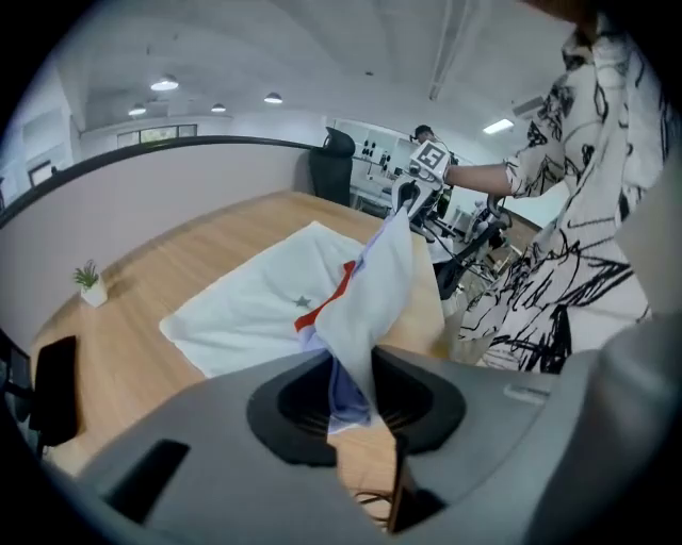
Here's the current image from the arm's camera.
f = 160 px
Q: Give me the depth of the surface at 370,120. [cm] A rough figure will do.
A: Around 397 cm
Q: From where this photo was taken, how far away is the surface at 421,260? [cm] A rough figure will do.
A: Around 56 cm
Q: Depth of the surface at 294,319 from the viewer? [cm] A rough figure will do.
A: Around 25 cm
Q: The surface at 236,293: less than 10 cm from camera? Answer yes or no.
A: No
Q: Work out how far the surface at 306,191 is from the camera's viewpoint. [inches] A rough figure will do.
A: Around 41 in
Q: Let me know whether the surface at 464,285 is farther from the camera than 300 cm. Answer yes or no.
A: No
